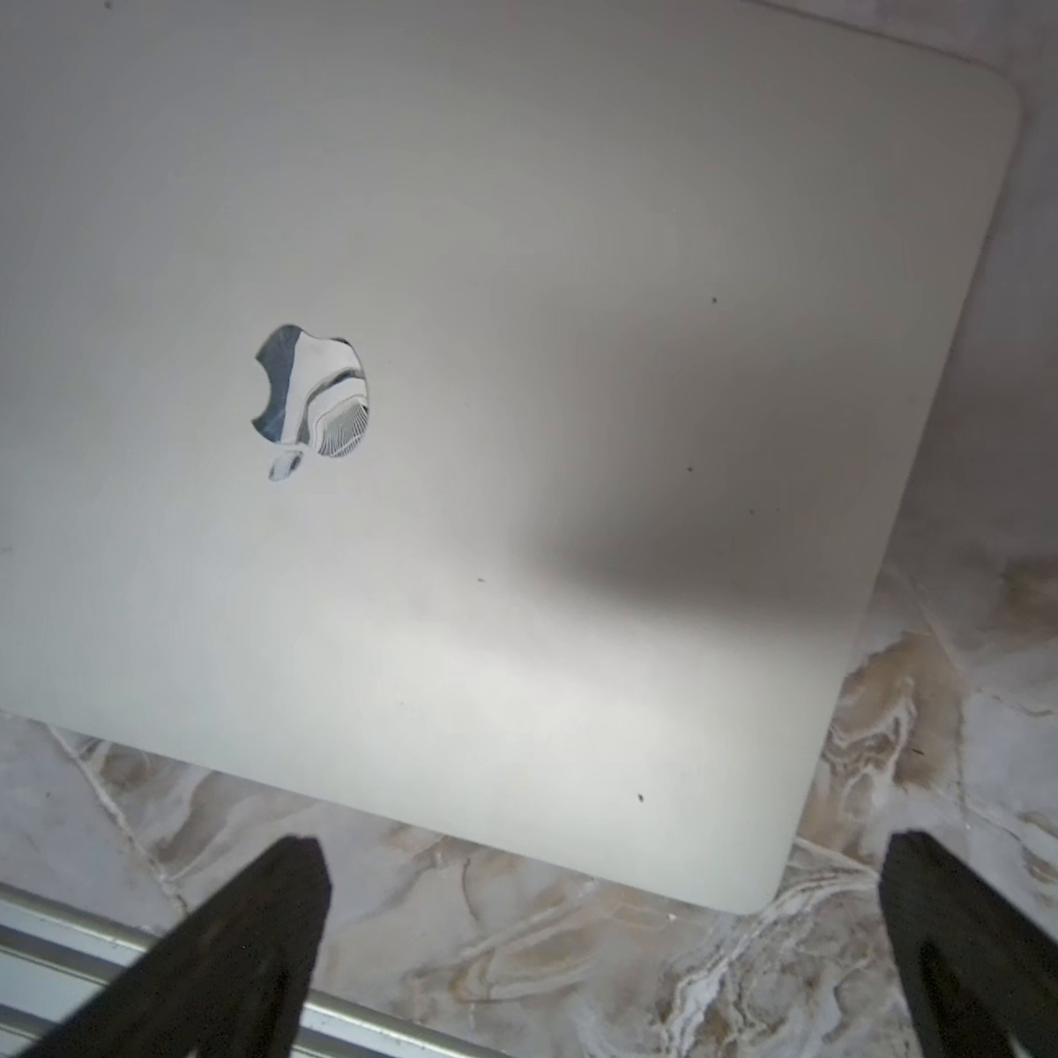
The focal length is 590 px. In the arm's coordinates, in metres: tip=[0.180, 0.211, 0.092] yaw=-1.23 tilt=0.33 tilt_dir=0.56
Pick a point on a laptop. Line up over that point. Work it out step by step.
Laptop: at (357, 368)
Going straight down, the gripper lands at: (629, 670)
Error right in the picture ≈ -0.076 m
Error up in the picture ≈ 0.079 m
Picture right, in the arm's axes = (cos(yaw), sin(yaw)) = (cos(-1.23), sin(-1.23)) = (0.334, -0.942)
Picture up, in the arm's axes = (-sin(yaw), cos(yaw)) = (0.942, 0.334)
Move = error right * picture right + error up * picture up = -0.076 * (0.334, -0.942) + 0.079 * (0.942, 0.334) = (0.049, 0.098) m
Goal = tip + move = (0.180, 0.211) + (0.049, 0.098) = (0.229, 0.309) m
Length of the move = sqrt(0.049^2 + 0.098^2) = 0.110 m
Already lined up (within 0.02 m)? 0.110 >= 0.02, so no
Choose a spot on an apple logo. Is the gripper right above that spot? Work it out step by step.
Apple logo: at (316, 413)
Going straight down, the gripper lands at: (629, 670)
Error right in the picture ≈ -0.088 m
Error up in the picture ≈ 0.067 m
Picture right, in the arm's axes = (cos(yaw), sin(yaw)) = (cos(-1.23), sin(-1.23)) = (0.334, -0.942)
Picture up, in the arm's axes = (-sin(yaw), cos(yaw)) = (0.942, 0.334)
Move = error right * picture right + error up * picture up = -0.088 * (0.334, -0.942) + 0.067 * (0.942, 0.334) = (0.034, 0.105) m
Goal = tip + move = (0.180, 0.211) + (0.034, 0.105) = (0.214, 0.316) m
Length of the move = sqrt(0.034^2 + 0.105^2) = 0.110 m
Lined up (within 0.02 m)? 0.110 >= 0.02, so no
